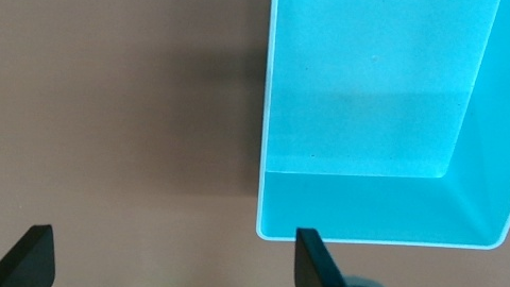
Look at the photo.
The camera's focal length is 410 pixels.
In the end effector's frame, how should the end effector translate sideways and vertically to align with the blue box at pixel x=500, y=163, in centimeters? 30.0 right, 3.9 down
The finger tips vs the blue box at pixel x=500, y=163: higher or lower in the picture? lower
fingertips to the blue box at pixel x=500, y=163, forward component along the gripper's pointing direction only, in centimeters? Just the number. 22.6
